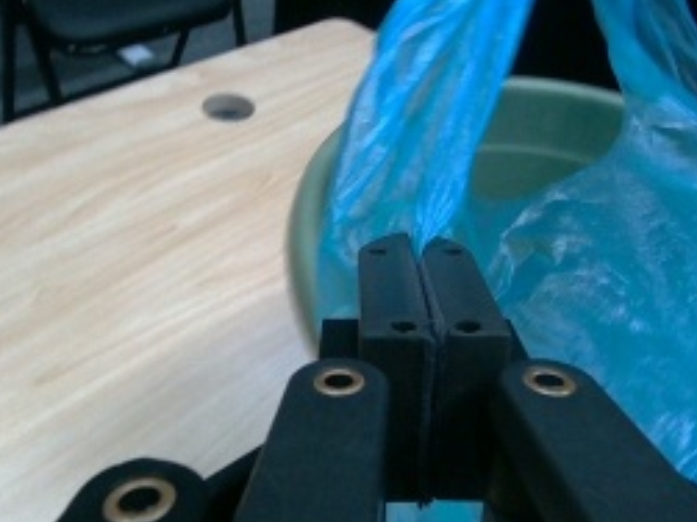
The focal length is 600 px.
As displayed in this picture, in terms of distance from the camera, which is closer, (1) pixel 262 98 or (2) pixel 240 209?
(2) pixel 240 209

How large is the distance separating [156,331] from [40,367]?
6.9 centimetres

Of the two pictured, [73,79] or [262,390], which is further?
[73,79]

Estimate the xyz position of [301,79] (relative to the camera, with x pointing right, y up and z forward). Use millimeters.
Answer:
(-49, 190, 629)

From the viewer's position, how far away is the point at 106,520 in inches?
2.16

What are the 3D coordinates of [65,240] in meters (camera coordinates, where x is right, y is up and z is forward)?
(-0.201, 0.015, 0.426)

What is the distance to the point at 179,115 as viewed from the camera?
21.79 inches

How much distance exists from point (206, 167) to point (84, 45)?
0.65 m

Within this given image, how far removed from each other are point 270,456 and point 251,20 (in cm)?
202.5

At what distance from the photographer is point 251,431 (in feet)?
1.12

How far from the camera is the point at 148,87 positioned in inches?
22.79

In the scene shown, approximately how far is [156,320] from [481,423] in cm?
33.7

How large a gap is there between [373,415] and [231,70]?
0.61m

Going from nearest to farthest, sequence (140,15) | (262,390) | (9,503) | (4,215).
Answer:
(9,503), (262,390), (4,215), (140,15)

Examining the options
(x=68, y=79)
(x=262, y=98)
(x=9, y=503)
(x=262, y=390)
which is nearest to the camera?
(x=9, y=503)

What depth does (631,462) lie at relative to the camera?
0.196 feet

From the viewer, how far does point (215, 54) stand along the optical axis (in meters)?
1.84

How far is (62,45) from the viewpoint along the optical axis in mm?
989

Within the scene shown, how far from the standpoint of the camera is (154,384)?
0.35 meters

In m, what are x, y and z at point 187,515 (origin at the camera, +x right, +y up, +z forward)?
(-0.015, -0.024, 0.056)

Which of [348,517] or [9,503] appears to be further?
[9,503]

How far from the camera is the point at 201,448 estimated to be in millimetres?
330

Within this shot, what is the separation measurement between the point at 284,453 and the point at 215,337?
33.3cm
